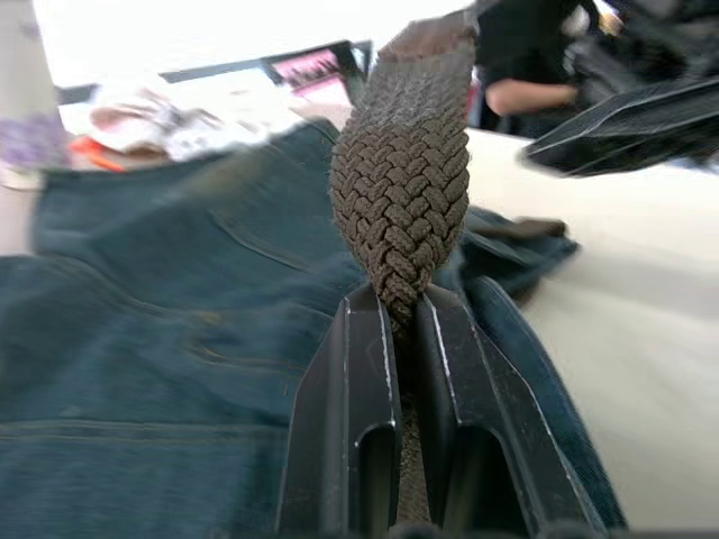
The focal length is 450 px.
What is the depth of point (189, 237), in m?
0.334
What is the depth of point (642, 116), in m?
0.131
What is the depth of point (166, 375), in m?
0.232
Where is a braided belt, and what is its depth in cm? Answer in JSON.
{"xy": [401, 185], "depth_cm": 9.2}
